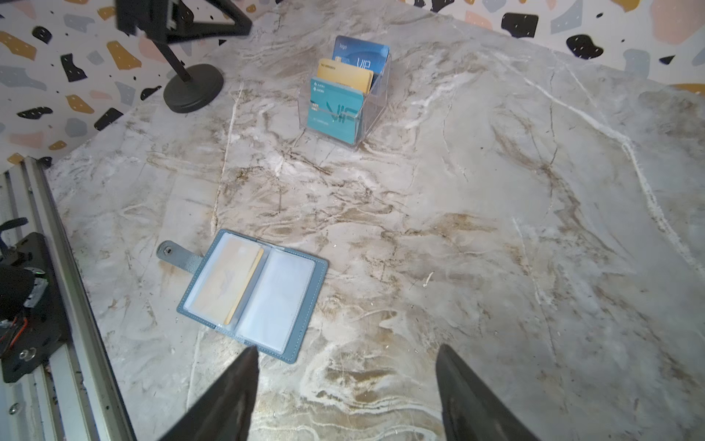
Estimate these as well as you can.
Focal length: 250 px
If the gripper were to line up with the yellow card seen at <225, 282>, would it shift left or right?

Left

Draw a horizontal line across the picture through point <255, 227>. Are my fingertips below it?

Yes

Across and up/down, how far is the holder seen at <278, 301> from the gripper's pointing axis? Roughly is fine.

7 cm to the left, 11 cm down

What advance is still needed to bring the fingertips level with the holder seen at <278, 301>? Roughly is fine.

14 cm

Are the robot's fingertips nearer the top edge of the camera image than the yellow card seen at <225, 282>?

No

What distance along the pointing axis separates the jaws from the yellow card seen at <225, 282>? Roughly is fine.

17 cm

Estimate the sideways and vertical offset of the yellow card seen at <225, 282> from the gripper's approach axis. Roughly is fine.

14 cm to the left, 11 cm down

